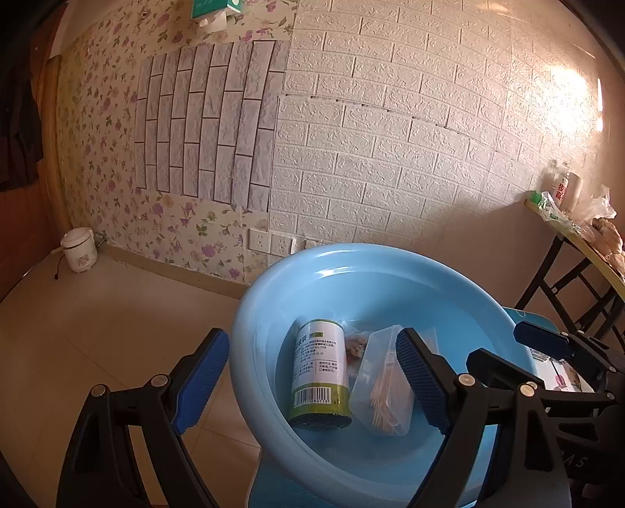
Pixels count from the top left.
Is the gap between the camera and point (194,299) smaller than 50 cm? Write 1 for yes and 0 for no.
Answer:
0
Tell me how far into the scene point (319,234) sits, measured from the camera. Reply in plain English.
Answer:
Approximately 82.1 cm.
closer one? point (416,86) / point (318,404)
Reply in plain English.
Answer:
Point (318,404), it seems.
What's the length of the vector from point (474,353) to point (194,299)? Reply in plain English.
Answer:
Looks like 114.4 cm.
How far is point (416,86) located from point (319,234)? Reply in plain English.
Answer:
They're about 58.5 cm apart.
